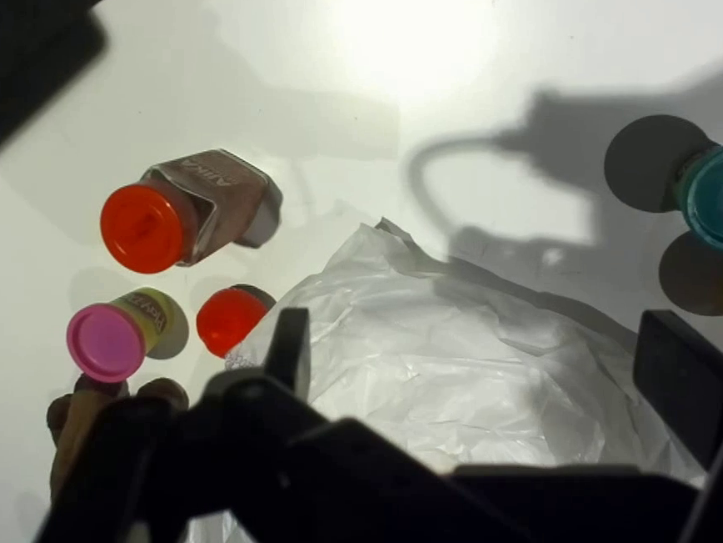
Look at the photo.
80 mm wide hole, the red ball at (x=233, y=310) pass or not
yes
